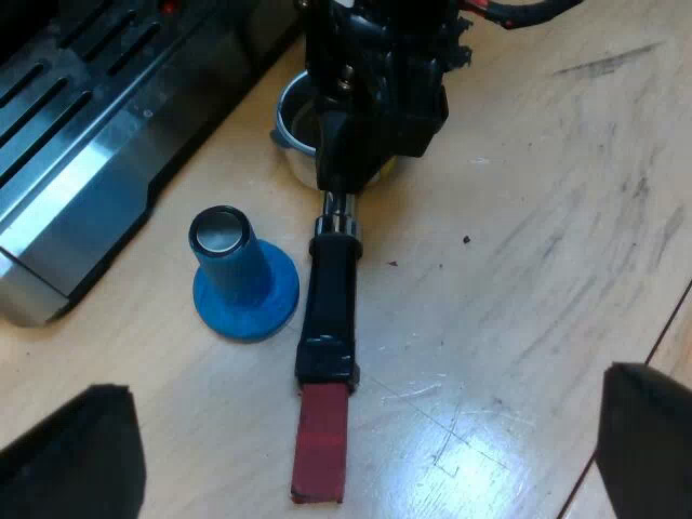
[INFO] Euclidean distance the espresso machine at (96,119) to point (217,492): 18 centimetres
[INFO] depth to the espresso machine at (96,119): 30 centimetres
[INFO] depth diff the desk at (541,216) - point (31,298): 4 centimetres
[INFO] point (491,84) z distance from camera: 37 centimetres
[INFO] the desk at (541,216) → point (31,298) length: 24 centimetres
